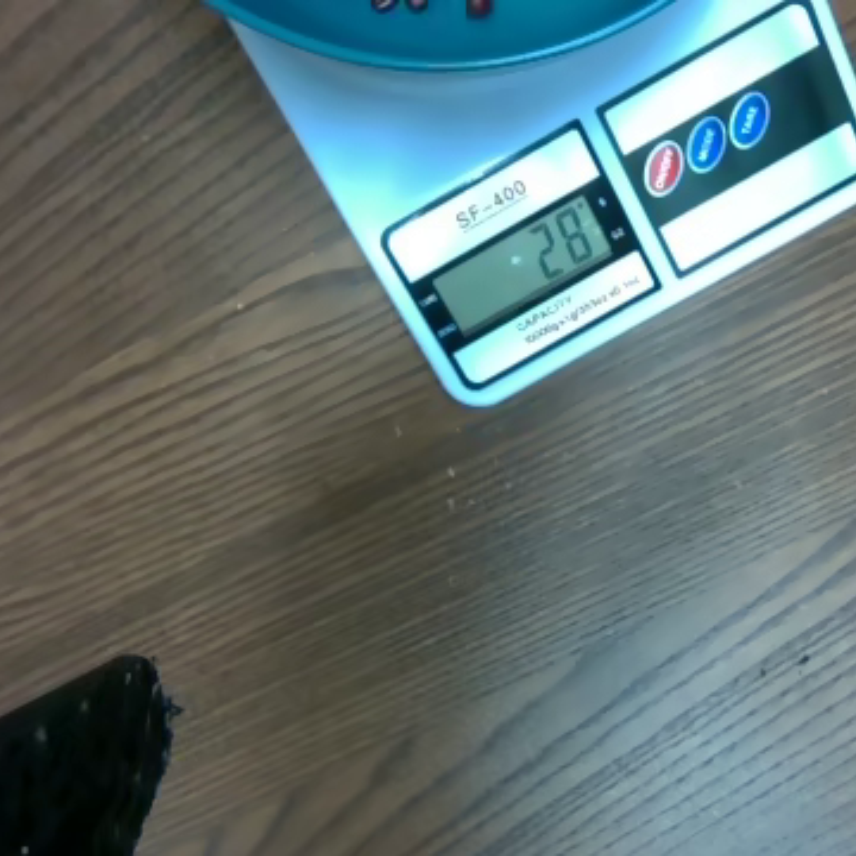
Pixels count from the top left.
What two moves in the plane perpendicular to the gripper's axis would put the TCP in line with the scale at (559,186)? Move 0.5 cm right and 3.6 cm up.
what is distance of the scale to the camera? Roughly 22.8 cm.
